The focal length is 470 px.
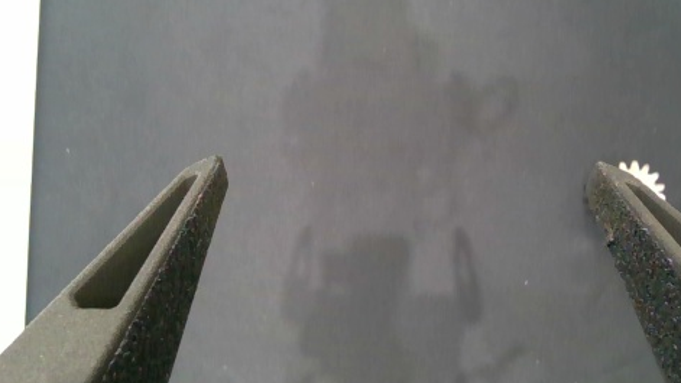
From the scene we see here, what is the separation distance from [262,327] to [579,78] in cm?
28.6

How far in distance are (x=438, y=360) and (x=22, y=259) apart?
0.30 metres

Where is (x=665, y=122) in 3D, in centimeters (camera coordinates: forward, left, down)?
(31.7, -23.1, -4.9)

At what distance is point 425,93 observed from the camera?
0.33 metres

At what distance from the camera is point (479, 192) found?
325 millimetres

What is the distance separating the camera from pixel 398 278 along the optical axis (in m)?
0.33

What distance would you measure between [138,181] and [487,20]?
27.8cm

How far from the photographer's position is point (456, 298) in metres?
0.32

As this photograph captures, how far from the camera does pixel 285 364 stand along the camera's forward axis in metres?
0.33

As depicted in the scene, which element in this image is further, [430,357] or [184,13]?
[184,13]

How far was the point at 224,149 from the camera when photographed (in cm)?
34.3

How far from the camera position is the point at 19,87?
35.8cm

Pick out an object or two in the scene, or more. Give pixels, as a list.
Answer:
- smaller gear (647,179)

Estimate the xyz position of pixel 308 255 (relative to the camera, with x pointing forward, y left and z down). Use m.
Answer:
(0.333, 0.022, 0.045)

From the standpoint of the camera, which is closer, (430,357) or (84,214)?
(430,357)

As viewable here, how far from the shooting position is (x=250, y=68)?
0.34m

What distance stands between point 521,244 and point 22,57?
389mm

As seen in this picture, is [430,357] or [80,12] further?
[80,12]
